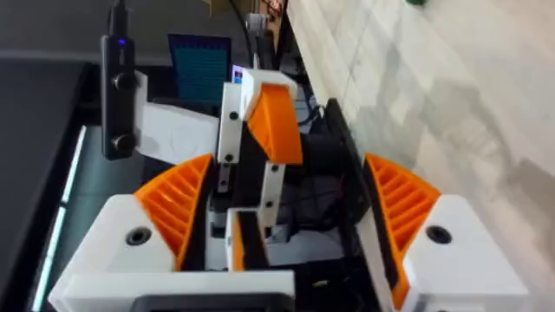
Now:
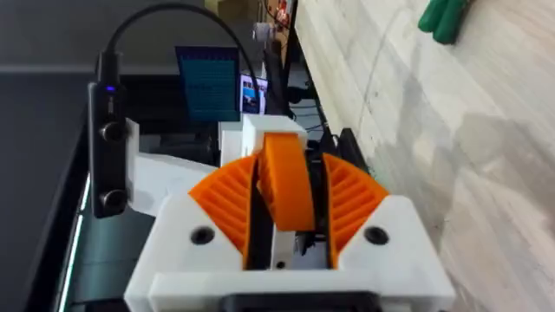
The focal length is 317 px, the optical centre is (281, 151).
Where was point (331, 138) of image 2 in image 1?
[318, 109]
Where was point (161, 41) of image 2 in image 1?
[153, 27]
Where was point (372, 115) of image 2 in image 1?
[356, 85]
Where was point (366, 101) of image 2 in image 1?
[351, 73]
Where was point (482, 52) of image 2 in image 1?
[449, 15]
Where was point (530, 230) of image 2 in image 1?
[480, 161]
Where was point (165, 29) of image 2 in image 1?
[157, 15]
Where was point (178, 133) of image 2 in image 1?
hidden
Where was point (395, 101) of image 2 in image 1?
[376, 69]
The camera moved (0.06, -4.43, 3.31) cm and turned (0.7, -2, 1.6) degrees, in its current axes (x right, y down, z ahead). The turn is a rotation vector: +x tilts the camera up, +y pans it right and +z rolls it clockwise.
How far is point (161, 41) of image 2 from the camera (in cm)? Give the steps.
In image 1: (153, 27)
Lens distortion: small
Without the rotation = (153, 27) rotated by (-0.7, 2, -1.6) degrees = (163, 36)
Disparity in y = 36 - 41 = -5 px, too small to triangulate
Depth by eye ~ 281.0 cm
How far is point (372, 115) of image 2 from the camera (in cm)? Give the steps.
In image 1: (356, 85)
Lens distortion: small
Without the rotation = (356, 85) rotated by (-0.7, 2, -1.6) degrees = (366, 86)
Disparity in y = 86 - 115 = -29 px
Pixels from centre = 86 - 151 = -65 px
Depth = (focal length * move down - pixels from centre * move ahead) / disparity = (317 * (-4.43) - (-65) * 3.31) / (-29) = (-1404.31 - (-215.15)) / (-29) = -1189.16 / (-29) = 41.0 cm
